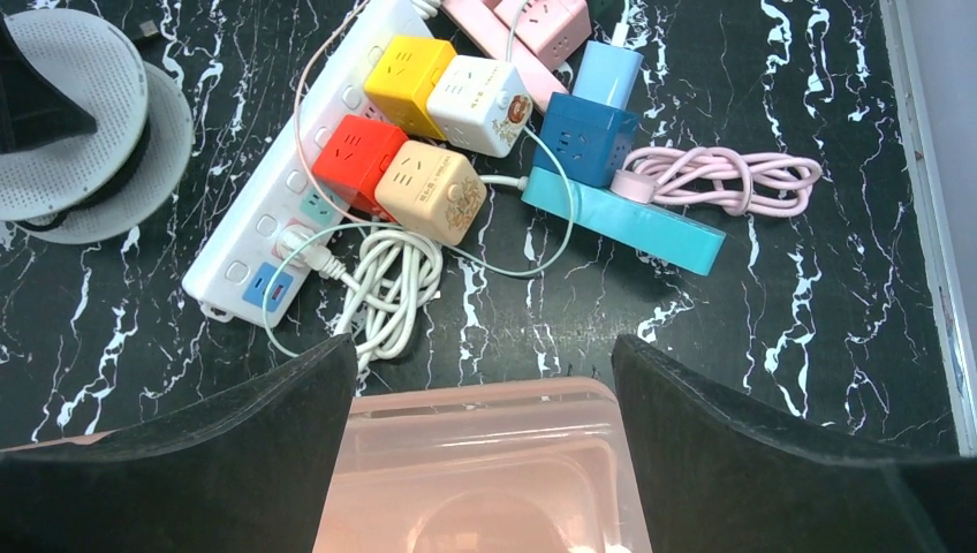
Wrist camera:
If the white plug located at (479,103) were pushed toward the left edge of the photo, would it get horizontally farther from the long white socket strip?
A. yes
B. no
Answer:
B
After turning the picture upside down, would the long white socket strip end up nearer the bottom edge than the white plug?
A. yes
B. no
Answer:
B
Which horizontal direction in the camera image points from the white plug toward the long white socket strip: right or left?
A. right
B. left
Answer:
B
